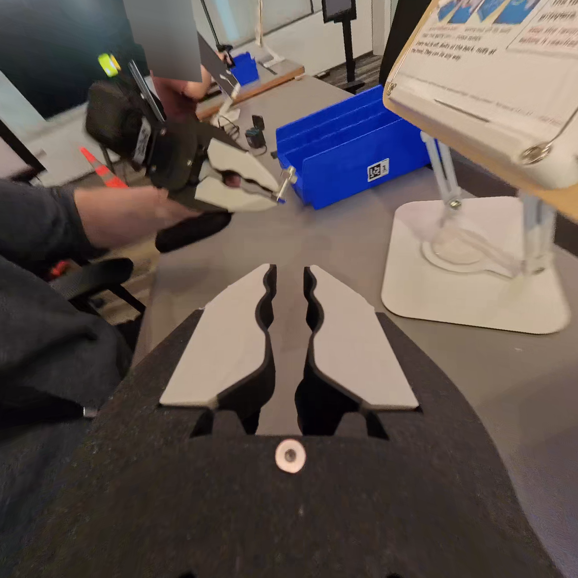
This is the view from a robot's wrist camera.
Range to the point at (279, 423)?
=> Roughly 249 millimetres
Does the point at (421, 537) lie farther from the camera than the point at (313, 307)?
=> No
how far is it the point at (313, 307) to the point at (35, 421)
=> Roughly 286 millimetres
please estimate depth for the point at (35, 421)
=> Roughly 216 millimetres
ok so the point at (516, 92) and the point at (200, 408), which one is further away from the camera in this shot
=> The point at (516, 92)
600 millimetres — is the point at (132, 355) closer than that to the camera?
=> Yes
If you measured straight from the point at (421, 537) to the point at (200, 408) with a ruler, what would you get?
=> Roughly 50 millimetres
